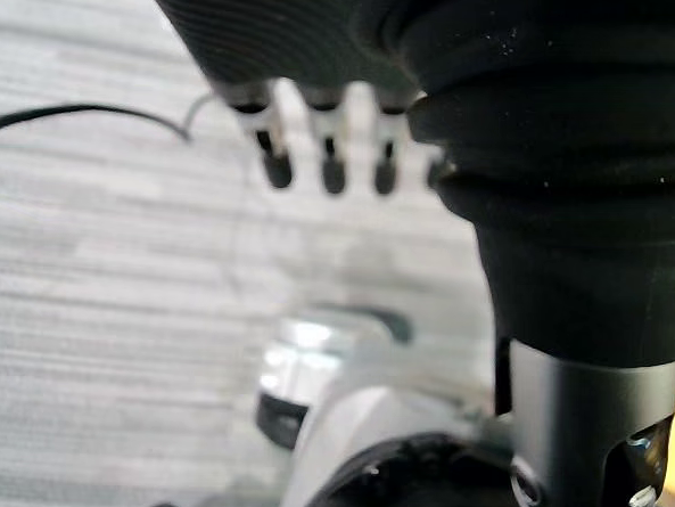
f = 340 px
[INFO] camera-nearest of the spot at pixel (26,50) and the spot at pixel (483,169): the spot at pixel (483,169)
[INFO] carpet position in the image: (85,318)
[INFO] the spot at pixel (170,96) camera distance: 605 millimetres
